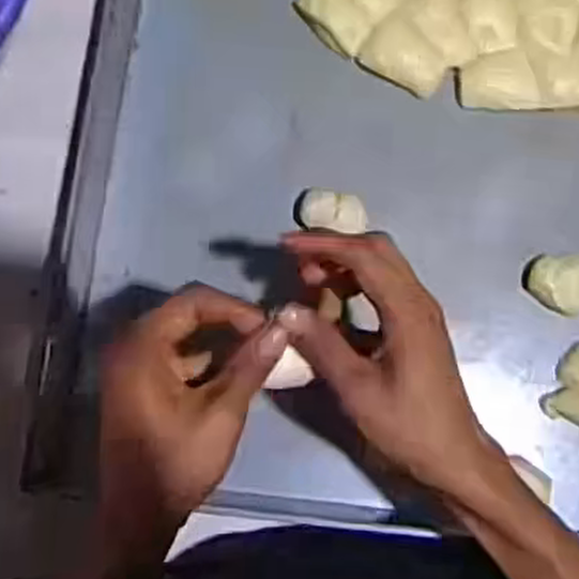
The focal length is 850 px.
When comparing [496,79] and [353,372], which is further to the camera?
[496,79]

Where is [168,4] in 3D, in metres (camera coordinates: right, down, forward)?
(-0.082, -0.195, 0.592)

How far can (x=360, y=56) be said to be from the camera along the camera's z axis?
585 mm

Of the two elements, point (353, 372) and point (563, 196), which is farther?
point (563, 196)

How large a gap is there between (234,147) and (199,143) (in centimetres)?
2.4

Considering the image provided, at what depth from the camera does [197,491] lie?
1.290ft

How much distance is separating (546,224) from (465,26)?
15.0 cm

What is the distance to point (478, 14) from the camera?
58.2 centimetres

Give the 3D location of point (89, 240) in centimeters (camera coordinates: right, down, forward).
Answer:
(-12.9, -3.3, 57.5)

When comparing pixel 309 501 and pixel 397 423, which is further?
pixel 309 501

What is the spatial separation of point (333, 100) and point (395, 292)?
223 millimetres

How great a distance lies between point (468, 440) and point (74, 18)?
14.86 inches

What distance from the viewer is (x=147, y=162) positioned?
0.588 metres

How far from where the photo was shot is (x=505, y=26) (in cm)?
58.1

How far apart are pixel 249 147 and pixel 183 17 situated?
99 millimetres

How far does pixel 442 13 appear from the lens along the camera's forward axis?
22.98 inches

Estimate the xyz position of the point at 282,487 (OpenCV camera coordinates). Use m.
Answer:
(-0.004, 0.128, 0.561)

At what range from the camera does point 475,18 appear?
0.583 m

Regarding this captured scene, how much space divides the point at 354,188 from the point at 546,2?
0.190 meters

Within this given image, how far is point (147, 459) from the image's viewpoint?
1.275 ft

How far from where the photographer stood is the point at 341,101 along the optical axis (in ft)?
1.935
